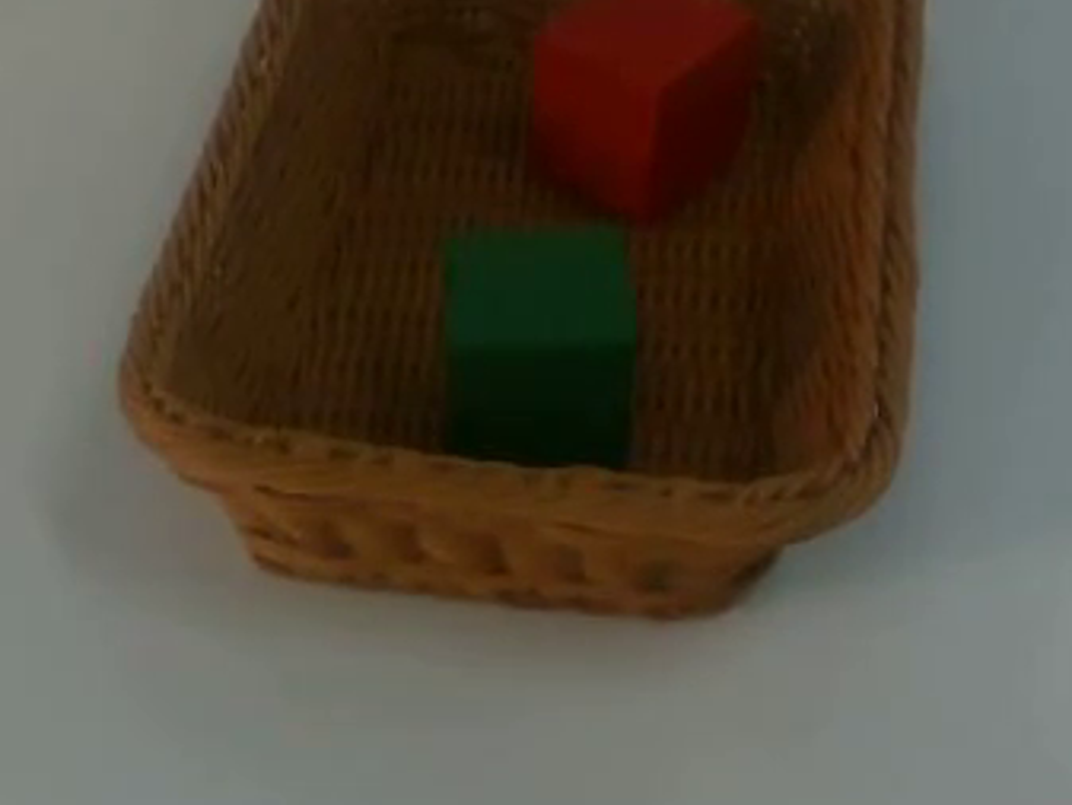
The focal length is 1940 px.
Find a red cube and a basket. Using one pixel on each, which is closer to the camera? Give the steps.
Red cube: pixel (634, 90), depth ~ 57.5 cm
Basket: pixel (271, 491), depth ~ 47.6 cm
Comparison: 47.6 < 57.5
Answer: basket
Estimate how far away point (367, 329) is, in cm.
58.1
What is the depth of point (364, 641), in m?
0.518
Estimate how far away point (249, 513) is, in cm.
50.2
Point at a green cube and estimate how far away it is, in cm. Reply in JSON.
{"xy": [539, 345], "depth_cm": 49.5}
